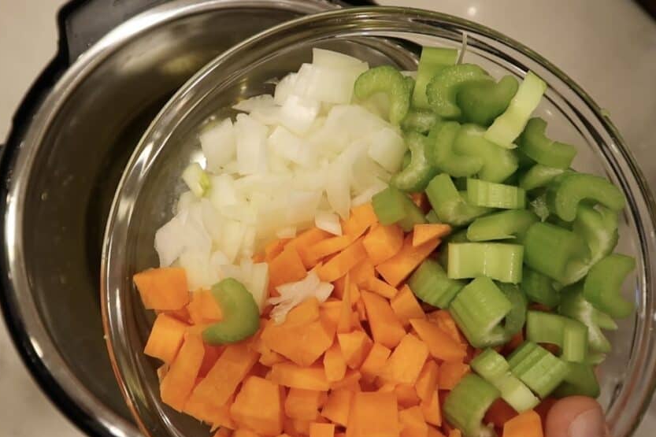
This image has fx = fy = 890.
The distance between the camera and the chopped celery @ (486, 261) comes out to 34.9 centimetres.
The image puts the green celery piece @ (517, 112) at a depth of 34.9 centimetres.
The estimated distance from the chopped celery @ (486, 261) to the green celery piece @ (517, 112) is 6.0 centimetres.
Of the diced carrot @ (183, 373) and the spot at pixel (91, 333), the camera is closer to the diced carrot @ (183, 373).
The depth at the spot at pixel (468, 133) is 35.2 centimetres.
